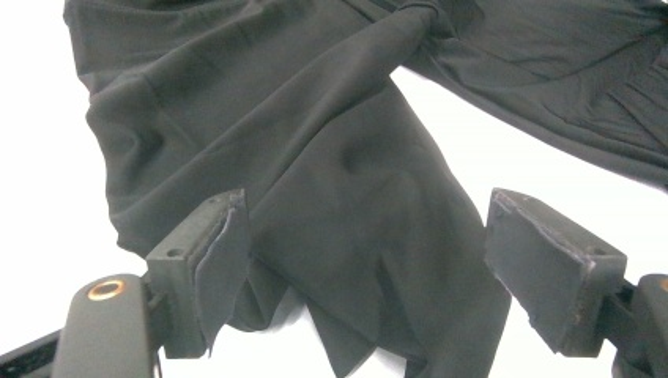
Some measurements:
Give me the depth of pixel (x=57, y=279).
0.141 m.
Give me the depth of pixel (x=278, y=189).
0.139 m.
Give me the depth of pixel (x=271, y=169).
0.164 m.
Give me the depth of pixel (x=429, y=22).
0.229 m.
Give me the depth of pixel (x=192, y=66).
0.195 m.
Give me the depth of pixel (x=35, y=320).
0.132 m.
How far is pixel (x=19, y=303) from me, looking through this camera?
0.136 m.
